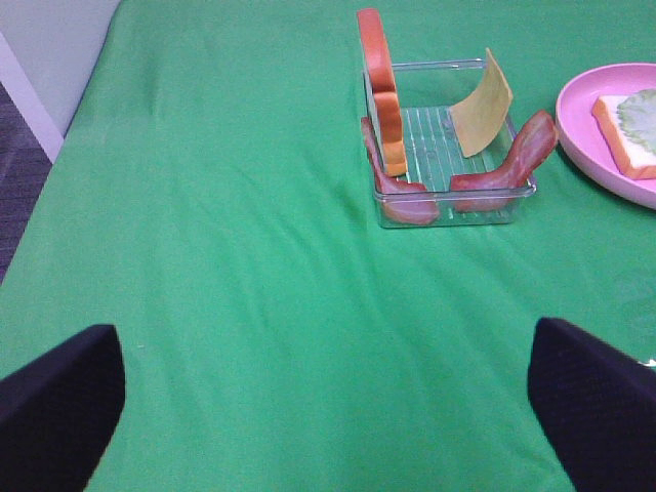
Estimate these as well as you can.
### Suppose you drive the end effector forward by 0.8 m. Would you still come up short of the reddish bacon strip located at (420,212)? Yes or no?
No

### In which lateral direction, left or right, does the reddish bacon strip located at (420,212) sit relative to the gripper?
Right

